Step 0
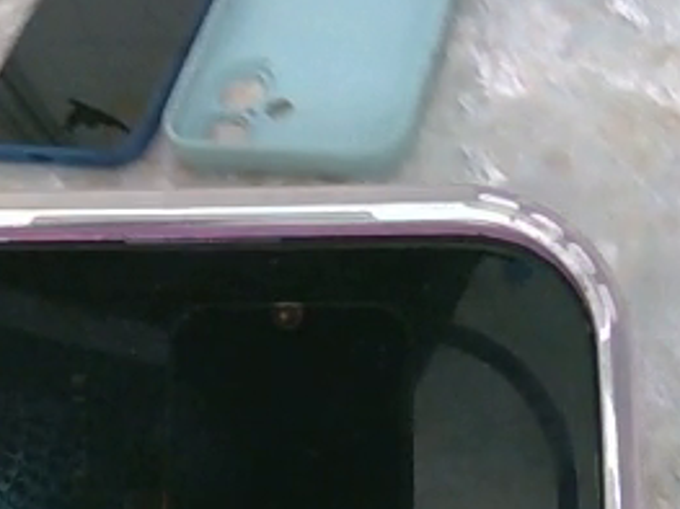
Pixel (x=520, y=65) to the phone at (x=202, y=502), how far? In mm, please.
238 millimetres.

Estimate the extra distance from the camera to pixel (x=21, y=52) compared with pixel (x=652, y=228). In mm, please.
90 millimetres.

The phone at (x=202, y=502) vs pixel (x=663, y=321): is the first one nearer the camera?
Yes.

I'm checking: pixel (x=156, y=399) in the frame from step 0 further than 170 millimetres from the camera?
No.

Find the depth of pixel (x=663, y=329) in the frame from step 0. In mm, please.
241 millimetres.

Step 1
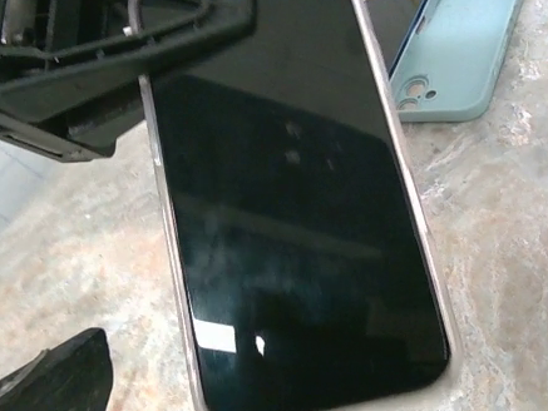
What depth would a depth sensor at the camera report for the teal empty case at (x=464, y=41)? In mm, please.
332 millimetres.

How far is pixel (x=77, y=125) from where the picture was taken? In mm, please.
178 millimetres.

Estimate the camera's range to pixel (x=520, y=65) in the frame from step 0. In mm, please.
302 millimetres.

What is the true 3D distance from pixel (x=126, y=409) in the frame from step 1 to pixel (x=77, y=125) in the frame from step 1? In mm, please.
216 millimetres.

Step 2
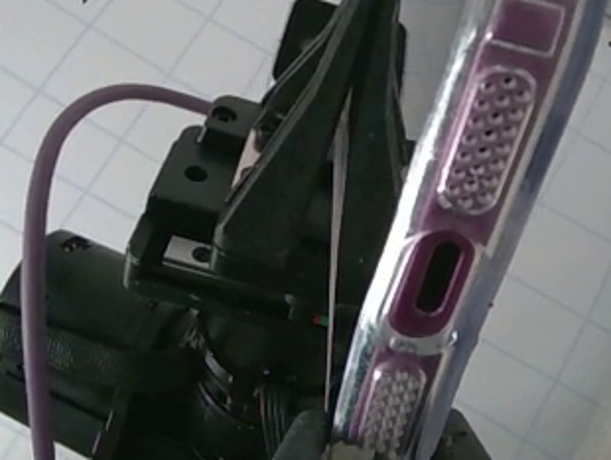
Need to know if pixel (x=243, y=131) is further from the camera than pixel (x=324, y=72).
Yes.

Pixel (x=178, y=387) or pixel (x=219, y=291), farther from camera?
Pixel (x=178, y=387).

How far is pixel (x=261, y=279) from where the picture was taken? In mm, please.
210 millimetres.

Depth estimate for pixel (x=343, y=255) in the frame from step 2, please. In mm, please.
200 millimetres.

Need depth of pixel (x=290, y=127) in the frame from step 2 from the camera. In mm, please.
188 millimetres.

